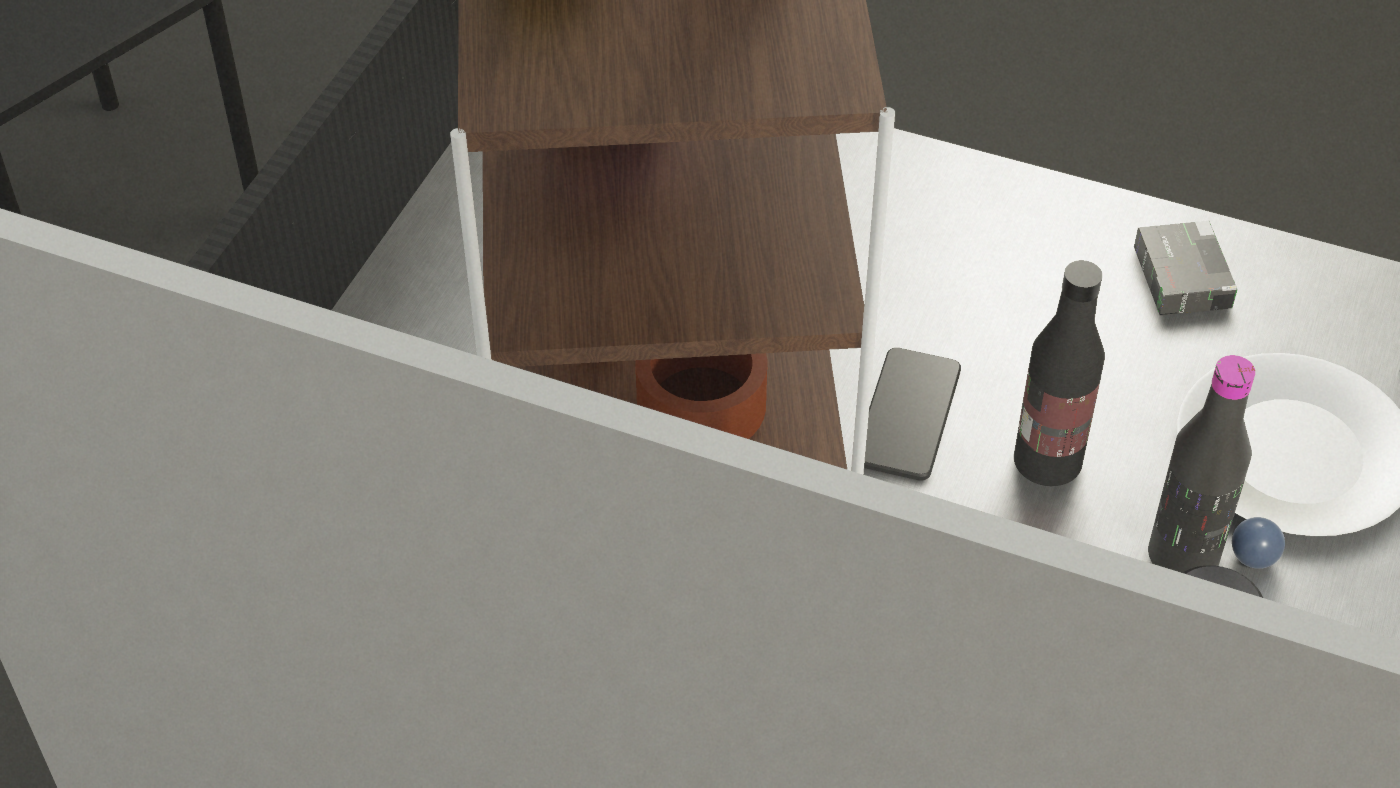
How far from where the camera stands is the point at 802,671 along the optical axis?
1221 mm

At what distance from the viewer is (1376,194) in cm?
334.2

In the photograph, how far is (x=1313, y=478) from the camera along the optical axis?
1837 mm

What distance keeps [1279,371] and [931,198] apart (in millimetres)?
377

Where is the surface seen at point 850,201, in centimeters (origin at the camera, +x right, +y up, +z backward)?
(14.6, 18.7, -206.9)

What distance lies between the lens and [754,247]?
4.805 feet

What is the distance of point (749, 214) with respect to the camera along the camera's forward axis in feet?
4.875

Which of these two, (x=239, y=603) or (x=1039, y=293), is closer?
(x=239, y=603)

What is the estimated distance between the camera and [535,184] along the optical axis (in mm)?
1506

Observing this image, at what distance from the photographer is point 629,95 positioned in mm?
1278

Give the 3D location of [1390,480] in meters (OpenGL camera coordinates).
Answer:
(0.590, -0.074, -1.825)

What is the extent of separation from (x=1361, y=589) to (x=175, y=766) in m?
0.969

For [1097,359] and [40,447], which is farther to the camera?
[1097,359]

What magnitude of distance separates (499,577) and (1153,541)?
0.702 metres

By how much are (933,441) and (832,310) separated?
18.10 inches

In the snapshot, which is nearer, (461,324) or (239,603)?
(239,603)

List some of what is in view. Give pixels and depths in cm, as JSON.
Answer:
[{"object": "bottle", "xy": [1062, 383], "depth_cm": 173.8}, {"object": "plate", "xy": [1314, 446], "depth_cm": 186.1}]

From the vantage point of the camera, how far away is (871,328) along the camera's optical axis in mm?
1403
